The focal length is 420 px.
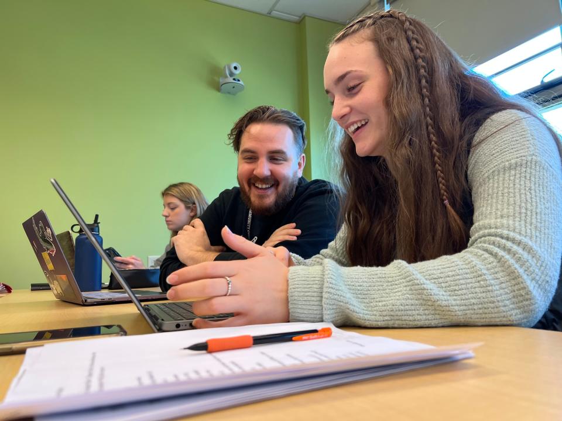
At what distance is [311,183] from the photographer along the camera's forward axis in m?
1.72

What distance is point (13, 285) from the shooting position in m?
2.40

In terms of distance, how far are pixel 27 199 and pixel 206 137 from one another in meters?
1.17

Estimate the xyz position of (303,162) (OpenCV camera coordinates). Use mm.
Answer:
(100, -213, 1869)

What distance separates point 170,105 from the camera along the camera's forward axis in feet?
9.45

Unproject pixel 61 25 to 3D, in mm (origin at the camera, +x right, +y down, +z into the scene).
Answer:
(-1393, -1178, 2666)

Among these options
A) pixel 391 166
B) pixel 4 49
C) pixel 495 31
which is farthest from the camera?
pixel 4 49

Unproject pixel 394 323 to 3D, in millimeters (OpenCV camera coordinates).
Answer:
(145, 144, 538)

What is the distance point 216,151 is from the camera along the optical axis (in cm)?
299

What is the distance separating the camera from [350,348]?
0.36m

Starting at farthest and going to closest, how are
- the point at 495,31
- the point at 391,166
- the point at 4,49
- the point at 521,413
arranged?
the point at 4,49, the point at 495,31, the point at 391,166, the point at 521,413

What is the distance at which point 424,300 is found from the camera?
539mm

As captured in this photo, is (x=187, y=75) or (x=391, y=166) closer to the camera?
(x=391, y=166)

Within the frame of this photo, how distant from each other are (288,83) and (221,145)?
759 mm

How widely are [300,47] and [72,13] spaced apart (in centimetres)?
162

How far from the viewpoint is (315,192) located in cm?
161

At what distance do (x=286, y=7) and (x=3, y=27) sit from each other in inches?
73.6

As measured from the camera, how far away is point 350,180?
1148 millimetres

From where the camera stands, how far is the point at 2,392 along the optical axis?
33 centimetres

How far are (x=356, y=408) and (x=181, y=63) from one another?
302 centimetres

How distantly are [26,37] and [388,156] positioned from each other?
2.61 meters

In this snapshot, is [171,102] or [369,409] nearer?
[369,409]

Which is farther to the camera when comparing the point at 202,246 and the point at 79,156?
the point at 79,156
